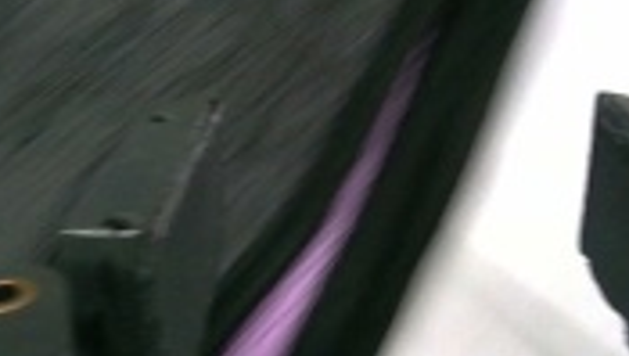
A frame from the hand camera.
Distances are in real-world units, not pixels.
What's the distance between the spot at pixel [109, 242] and the spot at pixel [569, 242]? A rough figure will do. Answer in a sentence.
The straight-line distance between the spot at pixel [109, 242] and the spot at pixel [569, 242] is 10cm.
Please report the distance between the lens and the spot at pixel [34, 116]. A rough figure will do. Answer in a sentence.
From the lens, the spot at pixel [34, 116] is about 19cm away.
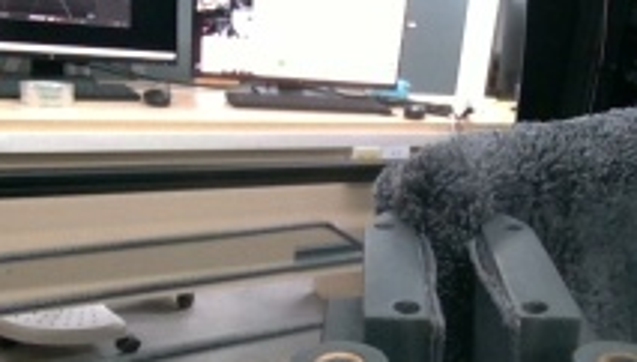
What's the distance between the spot at pixel [73, 189] and the spot at pixel [620, 160]? A rough figure will do. Answer in a sentence.
The straight-line distance between the spot at pixel [73, 189] and the spot at pixel [620, 160] is 103cm.
Please report the distance between the lens and the spot at pixel [73, 189]. A rough figure will do. Answer in a sentence.
From the lens, the spot at pixel [73, 189] is about 106cm away.
